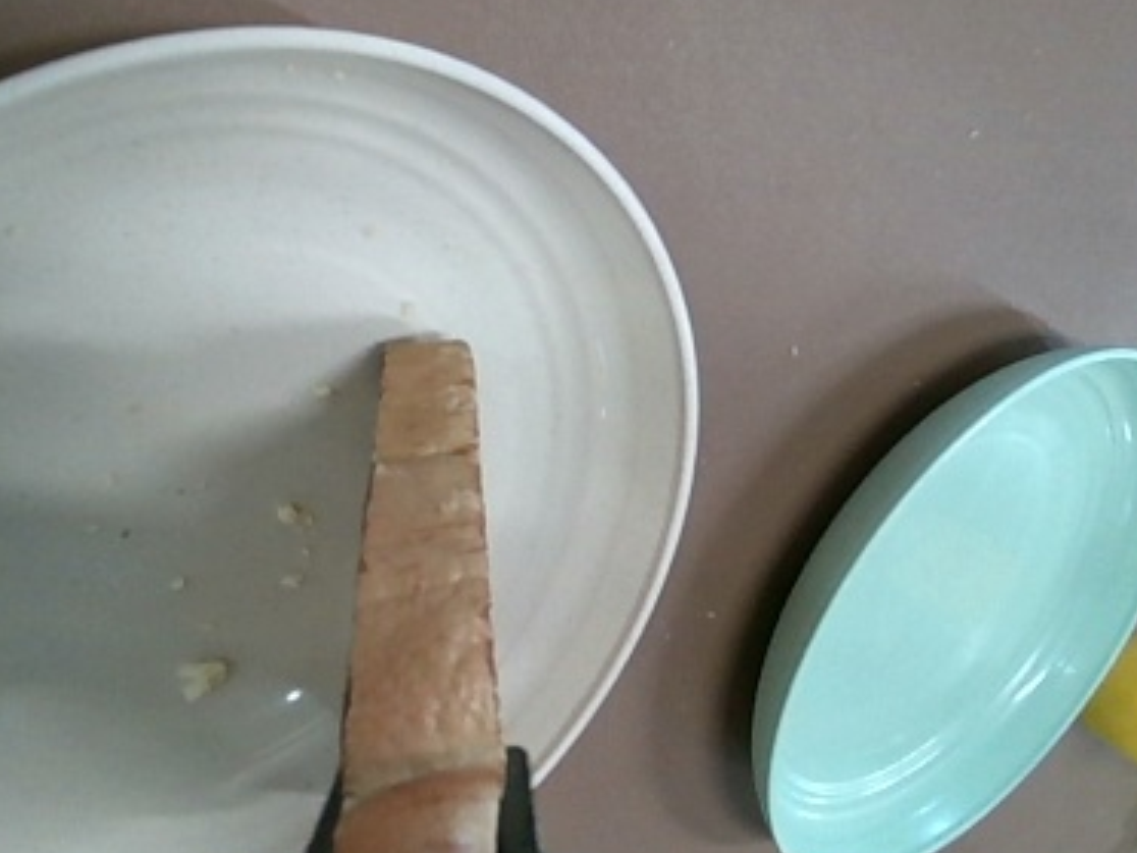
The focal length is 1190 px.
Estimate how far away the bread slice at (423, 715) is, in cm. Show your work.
Real span ≈ 1.8 cm
Opposite edges: (346, 710), (498, 720)
Span in the image = √((498 − 346)² + (720 − 710)²) = 152 px
Distance from the camera = focal length × real span ÷ span in the image = 1190 × 1.8 ÷ 152 = 14.1 cm
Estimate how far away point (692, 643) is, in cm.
34.0
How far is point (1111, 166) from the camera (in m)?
0.360
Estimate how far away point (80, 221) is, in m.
0.180
